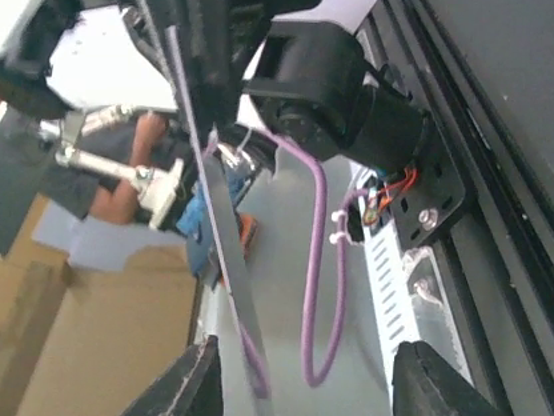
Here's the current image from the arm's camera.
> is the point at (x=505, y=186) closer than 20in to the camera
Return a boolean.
True
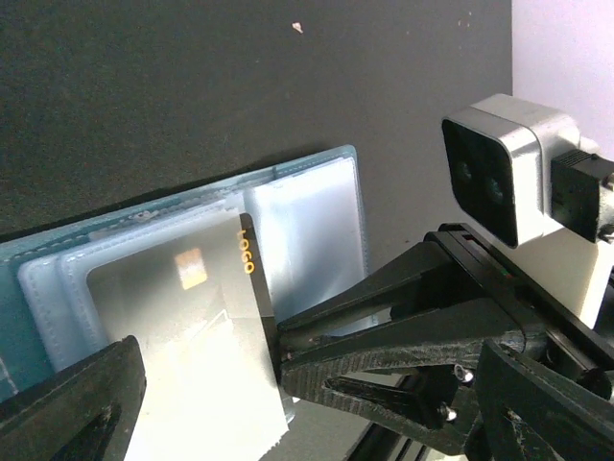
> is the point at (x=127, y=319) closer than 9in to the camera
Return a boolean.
True
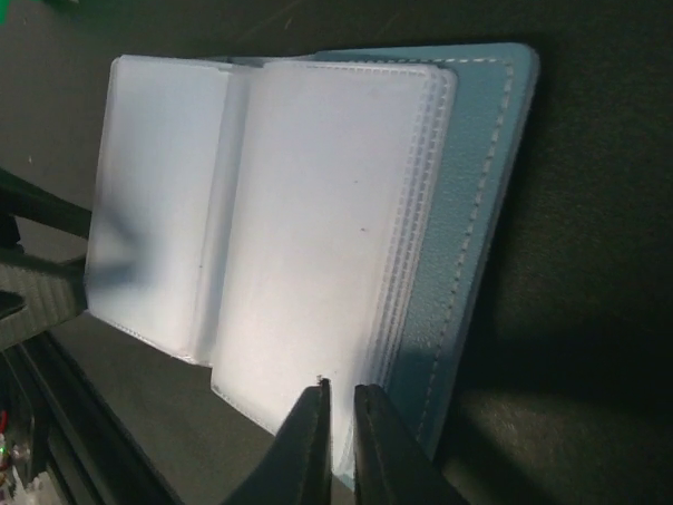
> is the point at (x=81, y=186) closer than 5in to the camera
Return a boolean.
False
